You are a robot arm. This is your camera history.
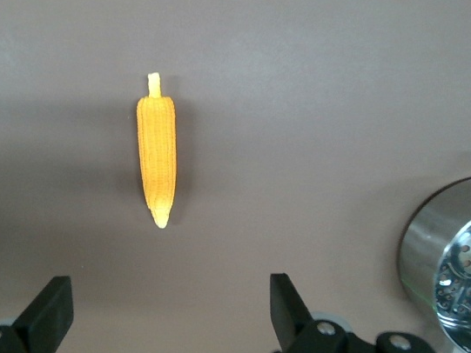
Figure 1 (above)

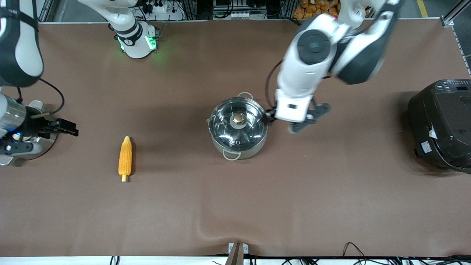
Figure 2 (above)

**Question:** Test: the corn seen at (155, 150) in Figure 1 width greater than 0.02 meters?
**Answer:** Yes

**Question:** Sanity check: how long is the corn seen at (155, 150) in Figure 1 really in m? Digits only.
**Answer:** 0.211

